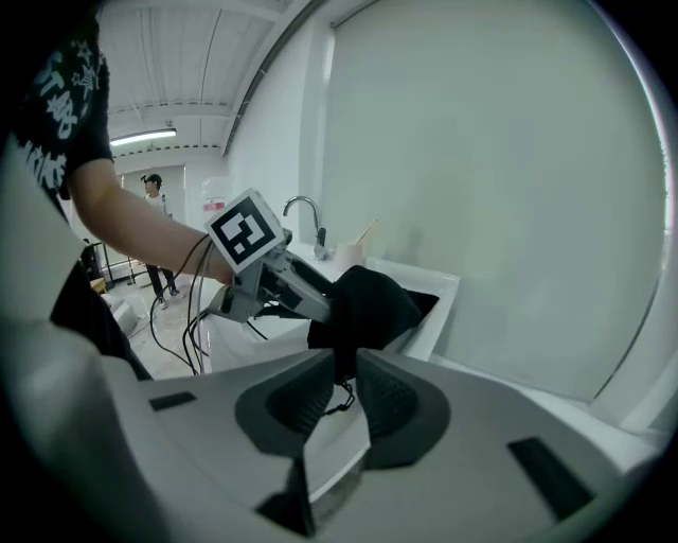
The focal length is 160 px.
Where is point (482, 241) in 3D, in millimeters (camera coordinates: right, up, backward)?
(436, 88, -401)

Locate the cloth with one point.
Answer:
(356, 303)

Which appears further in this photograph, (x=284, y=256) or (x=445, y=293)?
(x=445, y=293)

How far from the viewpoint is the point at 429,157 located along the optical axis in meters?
0.450

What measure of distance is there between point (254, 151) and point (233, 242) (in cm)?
182.2

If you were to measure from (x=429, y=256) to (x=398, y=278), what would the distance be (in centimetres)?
17.5

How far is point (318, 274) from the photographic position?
0.263 m

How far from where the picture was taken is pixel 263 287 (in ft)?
0.575

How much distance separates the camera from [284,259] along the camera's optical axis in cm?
19.8

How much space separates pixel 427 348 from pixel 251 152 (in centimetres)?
213.8

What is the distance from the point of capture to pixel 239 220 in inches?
5.51

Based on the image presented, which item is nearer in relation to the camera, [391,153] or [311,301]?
[311,301]

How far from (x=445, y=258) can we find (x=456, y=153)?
35.7cm

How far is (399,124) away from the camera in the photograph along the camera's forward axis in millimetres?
480

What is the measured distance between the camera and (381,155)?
1.867 feet

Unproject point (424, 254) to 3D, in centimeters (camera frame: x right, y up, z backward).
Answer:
(29.9, 5.7, -54.6)

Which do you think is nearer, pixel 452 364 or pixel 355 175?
pixel 452 364

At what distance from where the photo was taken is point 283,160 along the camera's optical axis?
34.45 inches
